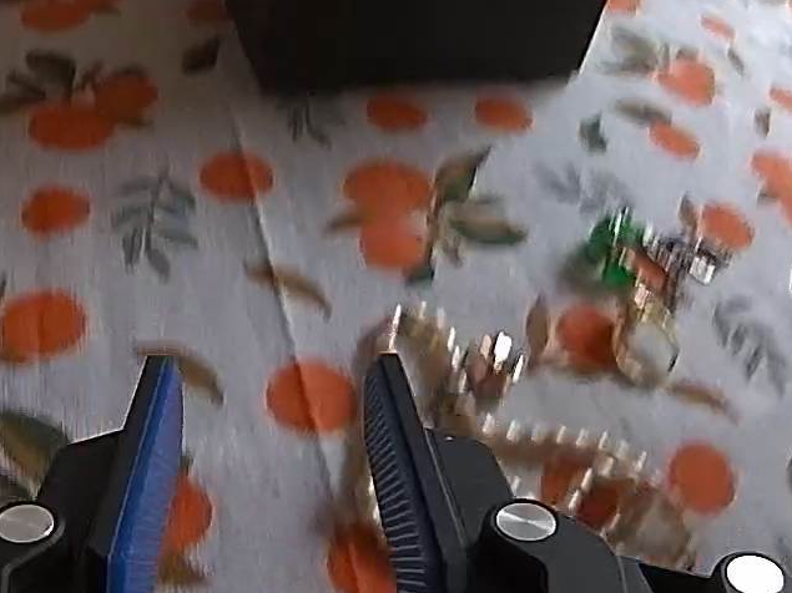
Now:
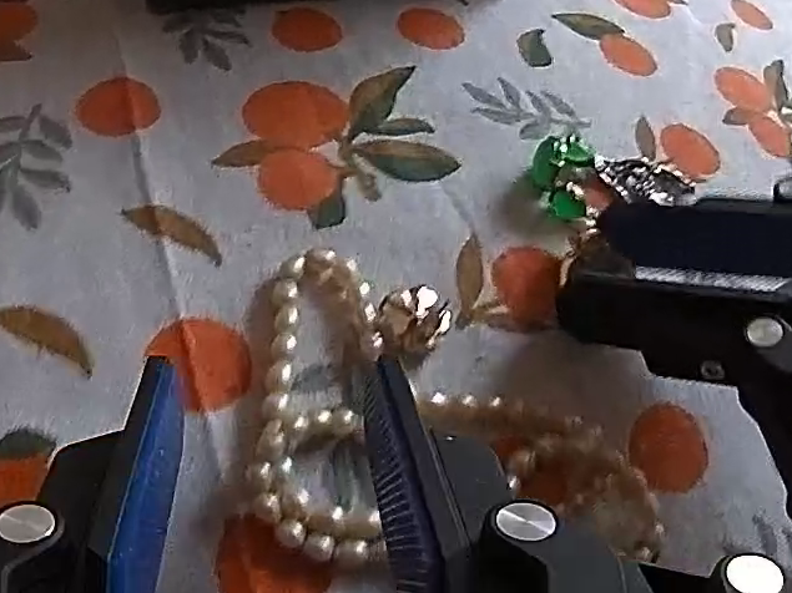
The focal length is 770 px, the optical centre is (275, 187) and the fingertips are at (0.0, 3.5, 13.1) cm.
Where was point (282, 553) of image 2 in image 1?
[382, 554]
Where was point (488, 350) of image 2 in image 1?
[551, 392]
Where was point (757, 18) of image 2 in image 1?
out of view
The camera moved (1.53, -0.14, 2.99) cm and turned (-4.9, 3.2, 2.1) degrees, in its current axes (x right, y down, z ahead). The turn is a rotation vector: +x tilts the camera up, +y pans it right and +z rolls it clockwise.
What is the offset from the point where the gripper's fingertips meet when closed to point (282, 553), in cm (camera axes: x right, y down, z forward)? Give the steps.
In image 1: (382, 554)
Lens distortion: noticeable, but triangulation still works here
Corrected for the turn = (382, 554) rotated by (4.9, -3.2, -2.1) degrees = (347, 471)
Shift in y = 471 − 553 = -82 px
Pixels from centre = 471 − 187 = 284 px
Depth = (focal length × move down − pixels from centre × move ahead) / shift = (770 × (-0.14) − 284 × 2.99) / (-82) = (-107.8 − 849.16) / (-82) = -956.96 / (-82) = 11.7 cm
Right of the camera ≈ 0.1 cm
Down from the camera ≈ 6.0 cm
From the fingertips = (right, down, depth) − fingertips = (0.1, 6.0, 11.7) − (0.0, 3.5, 13.1) = (0.1, 2.5, -1.4) cm
Between the fingers? no
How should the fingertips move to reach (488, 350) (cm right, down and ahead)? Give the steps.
In image 1: (551, 392)
Lens distortion: too large to triangulate
Depth by eye ≈ 15.7 cm
Right of the camera ≈ 4.5 cm
Down from the camera ≈ 3.5 cm
From the fingertips = (right, down, depth) − fingertips = (4.5, 3.5, 15.7) − (0.0, 3.5, 13.1) = (4.5, 0.0, 2.6) cm
Between the fingers? no
